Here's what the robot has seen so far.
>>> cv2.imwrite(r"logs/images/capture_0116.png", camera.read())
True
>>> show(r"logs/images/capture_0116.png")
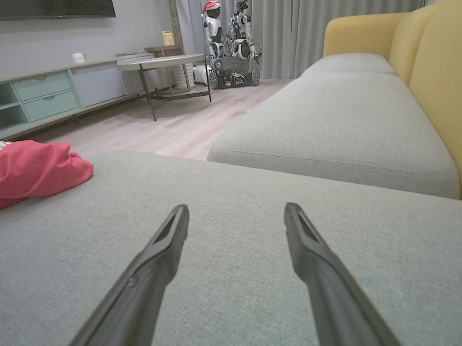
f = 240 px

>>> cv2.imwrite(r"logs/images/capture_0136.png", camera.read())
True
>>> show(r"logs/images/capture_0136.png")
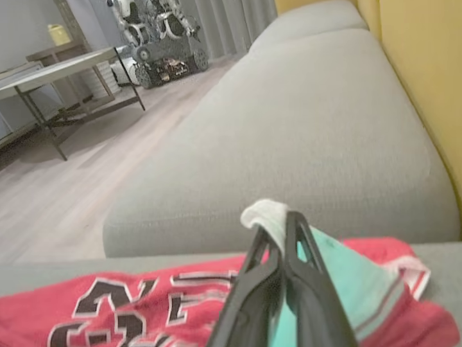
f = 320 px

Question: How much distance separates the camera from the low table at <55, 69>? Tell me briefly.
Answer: About 1984mm from the camera.

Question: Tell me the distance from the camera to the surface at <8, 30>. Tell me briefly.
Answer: Close to 2861mm.

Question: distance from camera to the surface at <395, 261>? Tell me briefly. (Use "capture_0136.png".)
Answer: About 231mm from the camera.

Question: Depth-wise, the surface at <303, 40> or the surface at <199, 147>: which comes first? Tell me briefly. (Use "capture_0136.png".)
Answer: The surface at <199, 147>, I think.

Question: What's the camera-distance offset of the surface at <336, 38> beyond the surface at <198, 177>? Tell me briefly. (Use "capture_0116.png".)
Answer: The surface at <336, 38> sits 2019mm further back.

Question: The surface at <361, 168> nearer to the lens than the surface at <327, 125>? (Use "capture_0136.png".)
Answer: yes

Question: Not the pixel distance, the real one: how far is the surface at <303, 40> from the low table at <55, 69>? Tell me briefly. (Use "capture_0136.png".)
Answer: It's about 1469mm.

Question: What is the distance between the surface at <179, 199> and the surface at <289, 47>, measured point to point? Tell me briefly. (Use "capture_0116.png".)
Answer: 3656mm

